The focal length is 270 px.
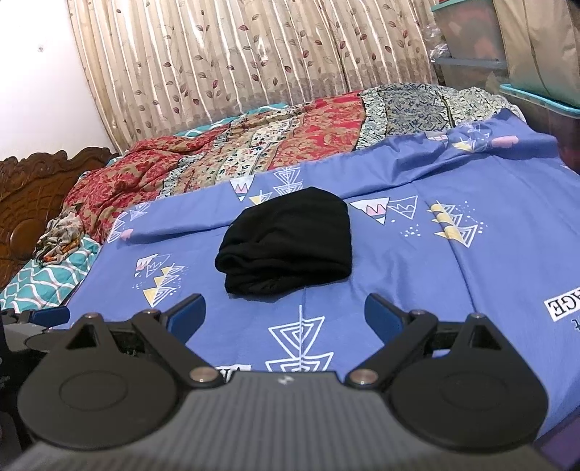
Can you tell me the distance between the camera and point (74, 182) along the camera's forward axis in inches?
43.02

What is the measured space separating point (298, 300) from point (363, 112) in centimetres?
72.1

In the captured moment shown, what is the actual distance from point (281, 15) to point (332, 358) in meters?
1.457

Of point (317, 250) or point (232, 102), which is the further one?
point (232, 102)

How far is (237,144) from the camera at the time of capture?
0.948m

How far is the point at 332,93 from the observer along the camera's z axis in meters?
1.276

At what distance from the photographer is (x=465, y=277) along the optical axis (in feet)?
0.986

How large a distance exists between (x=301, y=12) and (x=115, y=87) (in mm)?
1166

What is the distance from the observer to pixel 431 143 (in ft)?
1.915

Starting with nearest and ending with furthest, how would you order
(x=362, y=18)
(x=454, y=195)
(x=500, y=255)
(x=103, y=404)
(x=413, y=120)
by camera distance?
1. (x=103, y=404)
2. (x=500, y=255)
3. (x=454, y=195)
4. (x=413, y=120)
5. (x=362, y=18)

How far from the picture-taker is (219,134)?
1.203 metres

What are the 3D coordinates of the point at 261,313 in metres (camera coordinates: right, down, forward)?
(-0.035, 0.117, 0.404)

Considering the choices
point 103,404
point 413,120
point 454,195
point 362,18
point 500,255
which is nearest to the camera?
point 103,404

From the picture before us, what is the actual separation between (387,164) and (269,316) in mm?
441

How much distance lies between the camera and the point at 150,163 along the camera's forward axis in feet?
3.325

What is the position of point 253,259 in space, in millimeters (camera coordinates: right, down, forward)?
(-47, 36, 417)

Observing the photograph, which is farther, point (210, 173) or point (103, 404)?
point (210, 173)

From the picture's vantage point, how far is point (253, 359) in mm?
332

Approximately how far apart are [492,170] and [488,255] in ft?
0.967

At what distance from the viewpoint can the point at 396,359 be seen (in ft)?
0.203

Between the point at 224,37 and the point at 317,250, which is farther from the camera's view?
the point at 224,37

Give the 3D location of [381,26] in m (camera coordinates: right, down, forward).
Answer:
(0.492, -1.071, 1.006)
